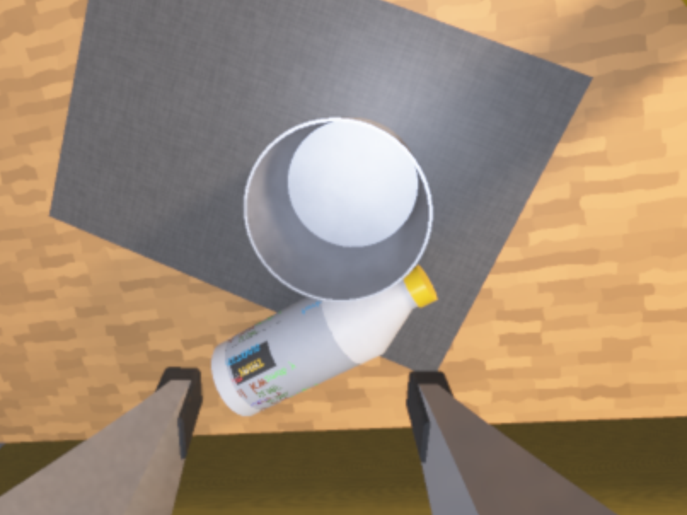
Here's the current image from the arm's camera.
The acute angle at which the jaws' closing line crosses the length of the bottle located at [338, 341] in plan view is 34 degrees.
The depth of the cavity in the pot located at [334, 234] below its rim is 9.3 centimetres.
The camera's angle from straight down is 21 degrees.
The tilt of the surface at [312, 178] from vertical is 90 degrees.
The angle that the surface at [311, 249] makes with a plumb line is 4 degrees.
